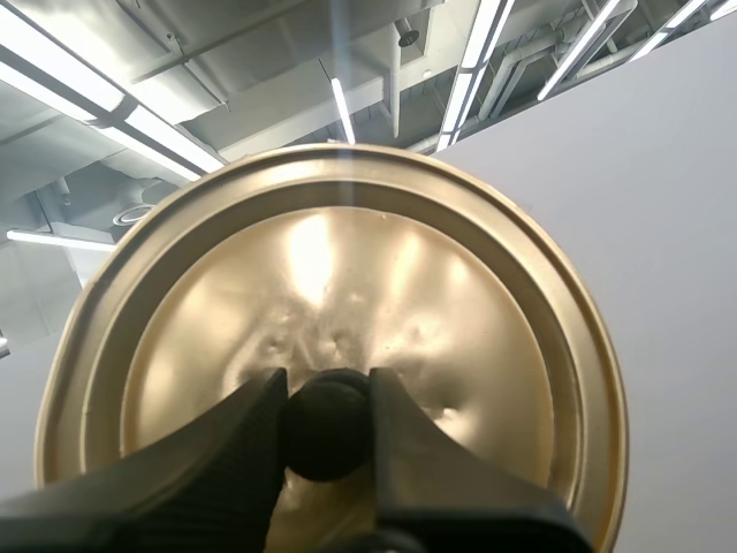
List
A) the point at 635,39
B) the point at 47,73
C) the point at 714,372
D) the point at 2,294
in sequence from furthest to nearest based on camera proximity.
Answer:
the point at 635,39, the point at 2,294, the point at 47,73, the point at 714,372

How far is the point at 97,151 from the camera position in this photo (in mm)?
2453

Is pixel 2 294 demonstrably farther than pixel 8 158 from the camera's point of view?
Yes

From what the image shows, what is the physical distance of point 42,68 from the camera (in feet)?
3.542

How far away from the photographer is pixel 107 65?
6.674ft

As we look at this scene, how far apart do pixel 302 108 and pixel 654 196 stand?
3.020 m

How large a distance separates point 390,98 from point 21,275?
278.6 centimetres

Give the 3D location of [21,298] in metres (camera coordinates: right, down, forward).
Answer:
(-2.282, 0.152, 2.844)

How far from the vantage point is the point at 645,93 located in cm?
38.5

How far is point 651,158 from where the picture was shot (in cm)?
38.2

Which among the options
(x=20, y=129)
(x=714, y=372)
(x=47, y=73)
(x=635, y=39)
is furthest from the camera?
(x=635, y=39)

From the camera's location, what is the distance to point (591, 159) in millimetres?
387

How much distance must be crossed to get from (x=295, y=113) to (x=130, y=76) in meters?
1.174

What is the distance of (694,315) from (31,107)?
2.591 metres

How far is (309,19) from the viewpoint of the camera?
219.7 centimetres

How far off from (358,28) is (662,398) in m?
2.509

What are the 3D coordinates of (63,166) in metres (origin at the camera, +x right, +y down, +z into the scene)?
(-1.728, -0.602, 2.448)

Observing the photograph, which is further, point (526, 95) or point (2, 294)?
point (526, 95)

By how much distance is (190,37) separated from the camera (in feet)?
6.743

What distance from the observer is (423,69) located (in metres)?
3.220

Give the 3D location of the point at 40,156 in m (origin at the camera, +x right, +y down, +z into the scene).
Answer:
(-1.751, -0.622, 2.310)

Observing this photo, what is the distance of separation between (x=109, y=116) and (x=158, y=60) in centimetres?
98.2

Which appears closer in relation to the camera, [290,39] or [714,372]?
[714,372]
